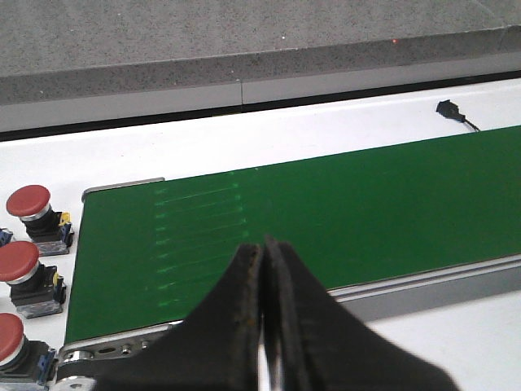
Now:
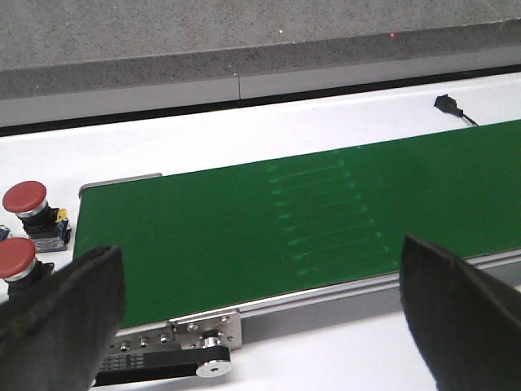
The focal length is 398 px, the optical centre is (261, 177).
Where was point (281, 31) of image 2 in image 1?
[283, 37]
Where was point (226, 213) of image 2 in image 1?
[229, 217]
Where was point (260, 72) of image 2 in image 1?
[262, 77]
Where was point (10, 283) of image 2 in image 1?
[12, 285]
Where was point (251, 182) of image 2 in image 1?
[253, 186]
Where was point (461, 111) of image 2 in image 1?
[463, 116]
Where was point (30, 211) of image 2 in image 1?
[33, 215]
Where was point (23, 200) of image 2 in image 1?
[26, 204]
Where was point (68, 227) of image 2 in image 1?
[71, 231]
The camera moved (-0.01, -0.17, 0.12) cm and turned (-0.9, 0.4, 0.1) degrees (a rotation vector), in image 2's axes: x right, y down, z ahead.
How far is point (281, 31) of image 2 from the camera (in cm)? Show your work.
In image 1: (283, 37)
Lens distortion: small
Corrected for the turn = (283, 37) rotated by (0.9, -0.4, -0.1) degrees = (280, 30)
Shift in x = 280 - 281 = -1 px, too small to triangulate
Depth ≈ 54.2 cm
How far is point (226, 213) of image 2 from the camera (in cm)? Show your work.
In image 1: (229, 217)
Lens distortion: small
Corrected for the turn = (229, 217) rotated by (0.9, -0.4, -0.1) degrees = (226, 211)
Shift in y = 211 - 213 = -2 px, too small to triangulate
Depth ≈ 36.4 cm
